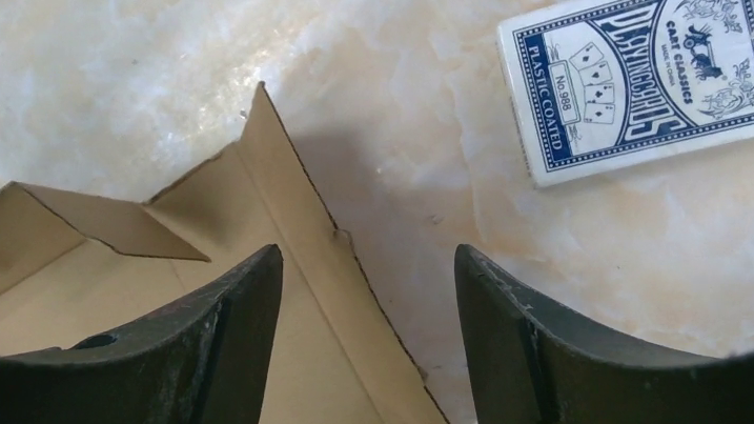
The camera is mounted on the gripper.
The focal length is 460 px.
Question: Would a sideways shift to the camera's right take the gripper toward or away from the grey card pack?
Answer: Toward

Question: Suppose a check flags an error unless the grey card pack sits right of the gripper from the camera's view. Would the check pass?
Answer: Yes

